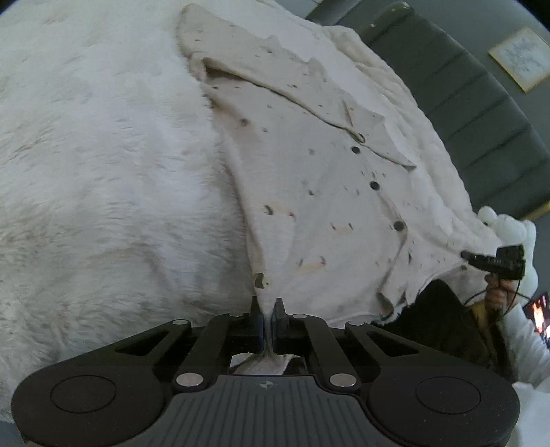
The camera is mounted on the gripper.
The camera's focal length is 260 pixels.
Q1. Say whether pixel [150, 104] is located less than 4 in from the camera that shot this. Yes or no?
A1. No

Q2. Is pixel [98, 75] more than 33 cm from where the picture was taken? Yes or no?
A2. No

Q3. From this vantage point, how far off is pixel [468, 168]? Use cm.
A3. 101.0

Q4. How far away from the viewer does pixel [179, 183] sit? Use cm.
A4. 15.8

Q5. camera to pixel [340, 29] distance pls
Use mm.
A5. 1112

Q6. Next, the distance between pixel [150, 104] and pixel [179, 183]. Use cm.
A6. 8.4

